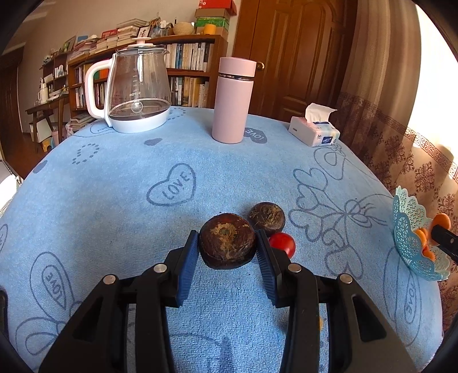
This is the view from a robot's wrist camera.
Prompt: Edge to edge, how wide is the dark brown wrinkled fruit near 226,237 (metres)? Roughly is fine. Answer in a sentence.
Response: Edge to edge, the dark brown wrinkled fruit near 226,237 spans 0.04 m.

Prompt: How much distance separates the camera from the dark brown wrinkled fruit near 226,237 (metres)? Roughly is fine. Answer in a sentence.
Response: From the viewpoint of this photo, the dark brown wrinkled fruit near 226,237 is 0.11 m away.

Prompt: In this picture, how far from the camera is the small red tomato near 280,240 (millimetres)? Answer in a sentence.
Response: From the lens, the small red tomato near 280,240 is about 149 mm away.

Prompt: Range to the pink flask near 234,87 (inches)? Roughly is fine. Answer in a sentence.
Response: The pink flask near 234,87 lies at roughly 10 in from the camera.

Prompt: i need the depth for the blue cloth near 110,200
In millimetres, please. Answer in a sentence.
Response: The blue cloth near 110,200 is at a depth of 175 mm.

